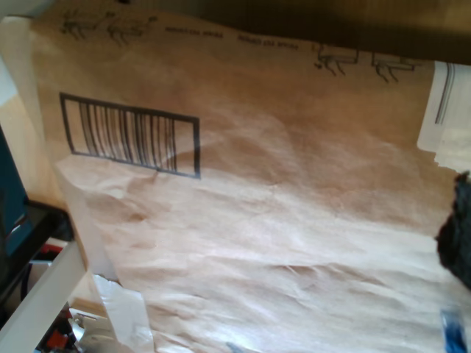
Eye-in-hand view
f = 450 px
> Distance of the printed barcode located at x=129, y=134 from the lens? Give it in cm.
22.7 cm
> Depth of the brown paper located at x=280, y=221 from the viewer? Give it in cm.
24.8 cm
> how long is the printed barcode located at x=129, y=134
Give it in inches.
3.0 in
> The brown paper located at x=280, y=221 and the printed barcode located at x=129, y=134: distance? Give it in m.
0.094 m
